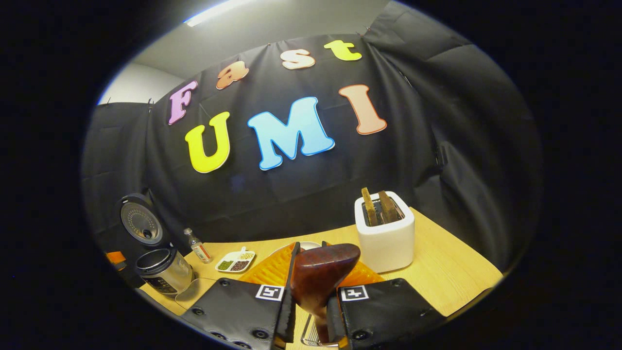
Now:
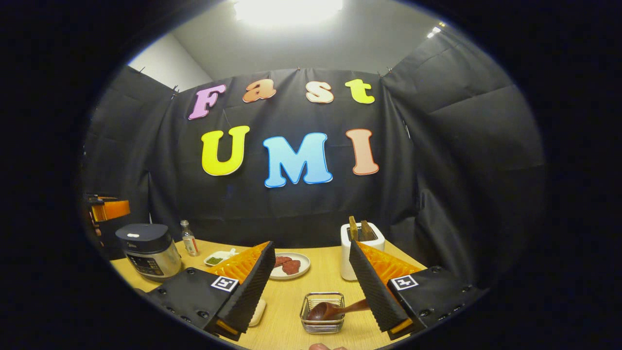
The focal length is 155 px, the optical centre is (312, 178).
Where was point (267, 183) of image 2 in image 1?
[262, 166]
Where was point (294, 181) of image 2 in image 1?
[291, 156]
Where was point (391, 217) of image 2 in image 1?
[412, 178]
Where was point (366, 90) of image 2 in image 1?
[349, 48]
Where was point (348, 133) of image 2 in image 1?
[341, 91]
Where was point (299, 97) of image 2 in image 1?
[275, 68]
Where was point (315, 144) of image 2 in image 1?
[305, 110]
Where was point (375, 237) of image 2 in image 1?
[400, 215]
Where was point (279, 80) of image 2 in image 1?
[250, 59]
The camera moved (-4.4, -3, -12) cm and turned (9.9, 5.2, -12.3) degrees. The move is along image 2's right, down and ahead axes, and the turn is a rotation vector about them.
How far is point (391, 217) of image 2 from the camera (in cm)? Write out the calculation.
Match in image 1: (412, 178)
Lens distortion: too large to triangulate
Estimated depth ≈ 79.0 cm
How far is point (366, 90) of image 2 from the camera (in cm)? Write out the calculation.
Match in image 1: (349, 48)
Lens distortion: too large to triangulate
Estimated depth ≈ 90.7 cm
